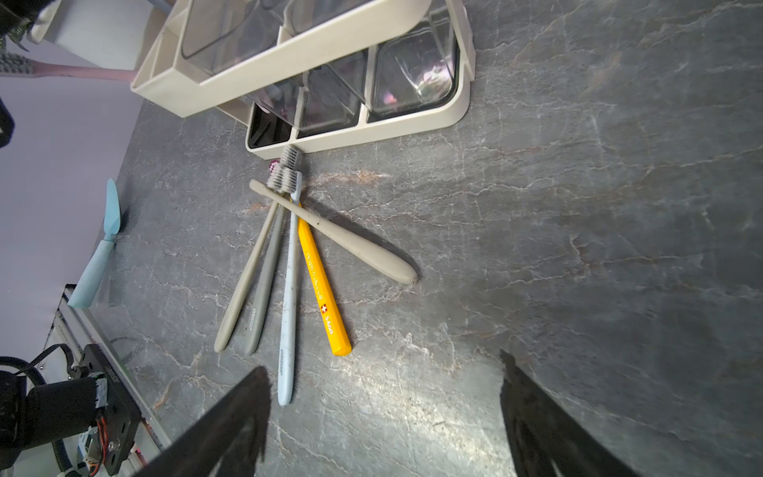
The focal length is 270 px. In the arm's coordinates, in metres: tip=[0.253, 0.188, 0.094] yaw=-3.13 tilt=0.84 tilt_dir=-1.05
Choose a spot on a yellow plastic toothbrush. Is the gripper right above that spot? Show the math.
Yellow plastic toothbrush: at (327, 303)
Where the gripper would land: (448, 350)
Error right in the image ≈ -0.090 m
Error up in the image ≈ 0.026 m
Image right, in the arm's axes = (cos(yaw), sin(yaw)) = (cos(-3.13), sin(-3.13)) = (-1.000, -0.012)
Image up, in the arm's axes = (-sin(yaw), cos(yaw)) = (0.012, -1.000)
Move = error right × image right + error up × image up = -0.090 × (-1.000, -0.012) + 0.026 × (0.012, -1.000) = (0.090, -0.025) m
Goal = tip + move = (0.253, 0.188) + (0.090, -0.025) = (0.343, 0.163) m
Distance to move = √(0.090² + (-0.025)²) = 0.093 m
Lined up (within 0.02 m)? 0.093 ≥ 0.02, so no
